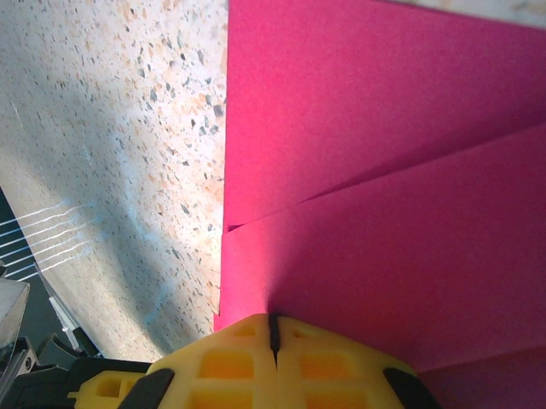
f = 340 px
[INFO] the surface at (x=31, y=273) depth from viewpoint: 569 millimetres
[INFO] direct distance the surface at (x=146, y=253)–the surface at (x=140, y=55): 88 millimetres
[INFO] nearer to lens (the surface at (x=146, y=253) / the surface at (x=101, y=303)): the surface at (x=146, y=253)
